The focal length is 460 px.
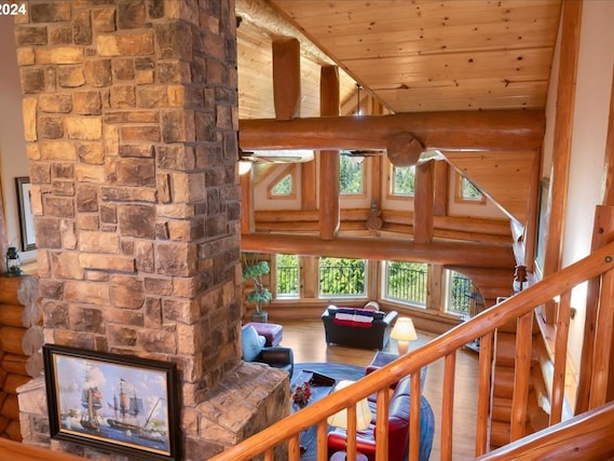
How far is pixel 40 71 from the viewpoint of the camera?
2.57m

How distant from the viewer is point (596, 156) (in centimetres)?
217

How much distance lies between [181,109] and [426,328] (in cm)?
852

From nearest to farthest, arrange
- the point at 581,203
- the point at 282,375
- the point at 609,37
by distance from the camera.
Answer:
1. the point at 609,37
2. the point at 581,203
3. the point at 282,375

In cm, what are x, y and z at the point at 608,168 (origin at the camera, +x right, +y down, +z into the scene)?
(109, -22, 163)

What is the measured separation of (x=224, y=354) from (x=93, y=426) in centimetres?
86

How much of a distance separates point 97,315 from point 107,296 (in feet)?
0.48

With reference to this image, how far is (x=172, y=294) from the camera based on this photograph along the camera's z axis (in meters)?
2.50

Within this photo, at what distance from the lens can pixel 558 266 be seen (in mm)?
3012

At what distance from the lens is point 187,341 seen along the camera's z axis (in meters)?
2.51

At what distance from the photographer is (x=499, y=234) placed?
328 inches

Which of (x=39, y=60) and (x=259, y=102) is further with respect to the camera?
(x=259, y=102)

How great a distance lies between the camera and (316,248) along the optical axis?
712cm

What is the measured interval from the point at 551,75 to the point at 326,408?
3107 millimetres

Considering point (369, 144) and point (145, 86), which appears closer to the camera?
point (145, 86)

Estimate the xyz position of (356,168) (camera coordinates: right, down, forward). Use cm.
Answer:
(114, -141, 1049)

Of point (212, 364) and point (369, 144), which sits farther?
point (369, 144)

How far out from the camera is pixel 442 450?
1902 millimetres

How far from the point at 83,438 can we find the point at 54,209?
53.7 inches

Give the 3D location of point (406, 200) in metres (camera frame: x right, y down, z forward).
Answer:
(2.15, -0.65, 9.87)

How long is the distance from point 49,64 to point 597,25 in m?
2.89

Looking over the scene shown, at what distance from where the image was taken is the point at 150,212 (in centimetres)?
248

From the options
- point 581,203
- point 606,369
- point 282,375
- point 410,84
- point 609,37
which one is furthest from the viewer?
point 410,84
